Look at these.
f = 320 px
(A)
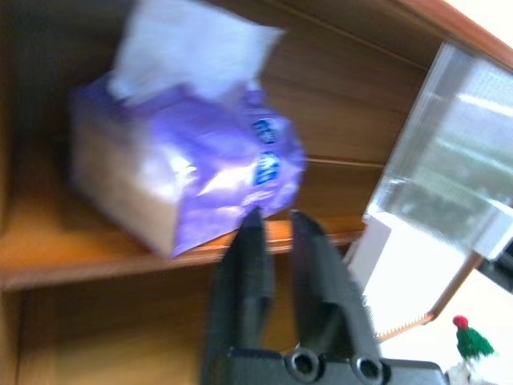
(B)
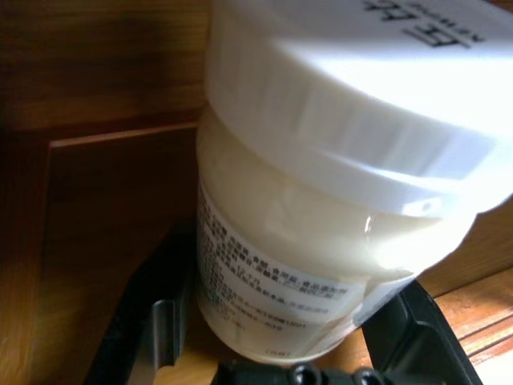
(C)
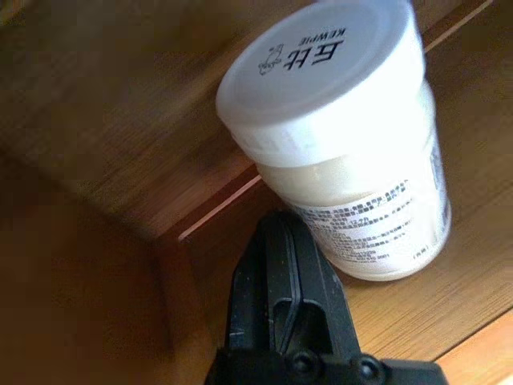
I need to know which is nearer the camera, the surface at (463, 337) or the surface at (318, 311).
surface at (318, 311)
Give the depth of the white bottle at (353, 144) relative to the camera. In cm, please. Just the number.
7.5
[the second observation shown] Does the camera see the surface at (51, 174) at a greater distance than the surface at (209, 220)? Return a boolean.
true
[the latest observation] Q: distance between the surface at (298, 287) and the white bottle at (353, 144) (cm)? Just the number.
3.6
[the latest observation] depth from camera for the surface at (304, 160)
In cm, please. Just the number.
7.5
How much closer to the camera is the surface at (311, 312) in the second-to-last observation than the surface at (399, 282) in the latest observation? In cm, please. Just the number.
7.1
